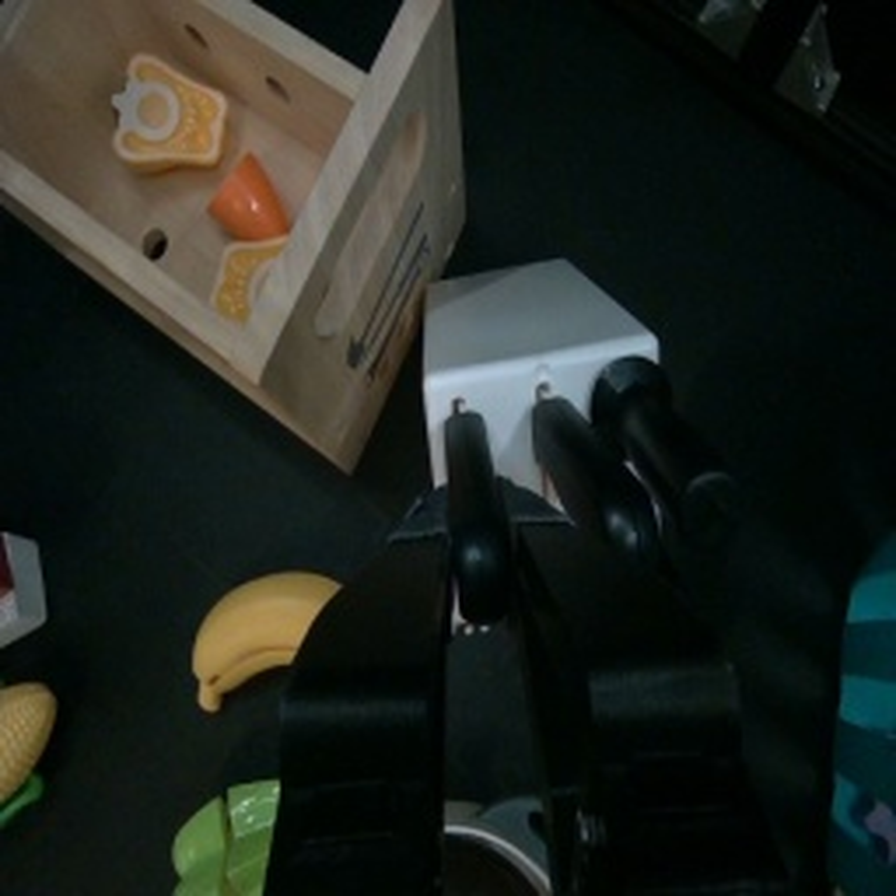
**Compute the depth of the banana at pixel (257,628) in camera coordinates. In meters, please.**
0.252 meters

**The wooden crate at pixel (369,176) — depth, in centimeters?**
18.5 centimeters

